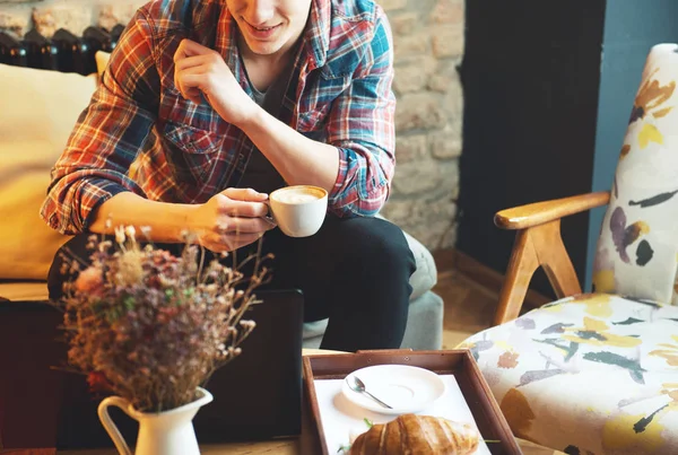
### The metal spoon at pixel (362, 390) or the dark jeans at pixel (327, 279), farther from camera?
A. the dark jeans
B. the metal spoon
A

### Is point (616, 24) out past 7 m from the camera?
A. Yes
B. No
B

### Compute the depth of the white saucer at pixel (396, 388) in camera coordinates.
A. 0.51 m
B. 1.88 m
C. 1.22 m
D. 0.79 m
B

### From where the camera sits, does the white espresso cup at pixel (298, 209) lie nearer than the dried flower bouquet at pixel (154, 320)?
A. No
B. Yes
A

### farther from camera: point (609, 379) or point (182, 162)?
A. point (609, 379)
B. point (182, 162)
B

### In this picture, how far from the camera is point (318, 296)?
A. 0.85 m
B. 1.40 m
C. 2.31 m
C

